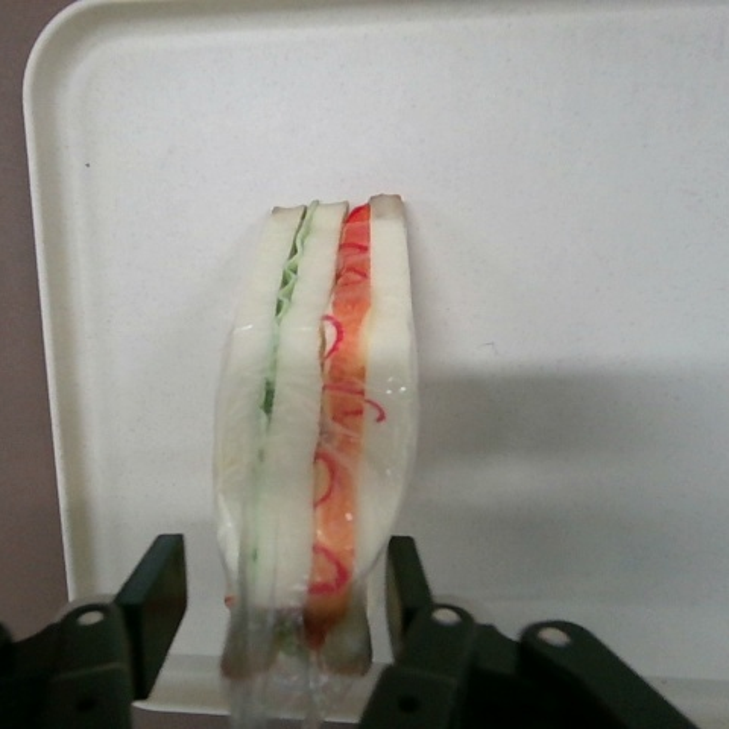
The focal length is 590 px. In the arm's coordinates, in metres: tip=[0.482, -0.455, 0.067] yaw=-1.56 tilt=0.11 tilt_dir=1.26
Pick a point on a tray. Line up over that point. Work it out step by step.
Tray: pixel (599, 166)
Where the gripper would land: (288, 560)
Offset right in the image ≈ 0.098 m
Offset up in the image ≈ 0.116 m
Image right, in the arm's axes = (cos(yaw), sin(yaw)) = (cos(-1.56), sin(-1.56)) = (0.011, -1.000)
Image up, in the arm's axes = (-sin(yaw), cos(yaw)) = (1.000, 0.011)
Move = offset right × image right + offset up × image up = 0.098 × (0.011, -1.000) + 0.116 × (1.000, 0.011) = (0.117, -0.097) m
New position = tip + move = (0.482, -0.455) + (0.117, -0.097) = (0.599, -0.552) m
Distance to move = √(0.117² + (-0.097)²) = 0.152 m
Lined up before moving (within 0.02 m)? 0.152 ≥ 0.02, so no
